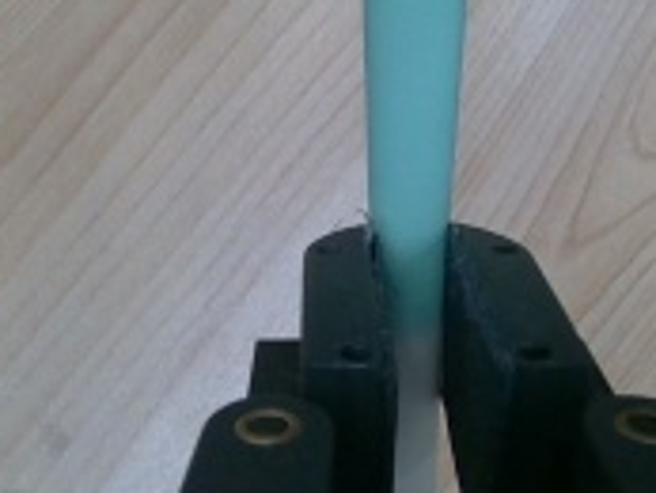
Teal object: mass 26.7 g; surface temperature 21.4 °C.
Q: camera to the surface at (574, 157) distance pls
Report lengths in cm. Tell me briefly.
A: The depth is 20.3 centimeters.
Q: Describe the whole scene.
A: Two black gripper fingers hold a long, smooth teal object between them. The object looks paler and grayish toward the bottom of the view. Behind it is a light surface with a wood-grain pattern.
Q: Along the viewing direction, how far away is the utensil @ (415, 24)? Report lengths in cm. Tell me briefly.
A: The utensil @ (415, 24) sits about 8.3 centimeters away.
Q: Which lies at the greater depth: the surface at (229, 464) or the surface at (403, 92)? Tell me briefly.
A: The surface at (403, 92) is more distant.
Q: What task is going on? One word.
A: Grasping
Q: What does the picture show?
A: A black gripper is holding a slim teal object over a light wood-grain surface.
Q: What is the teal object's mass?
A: The teal object's mass is 26.7 g.
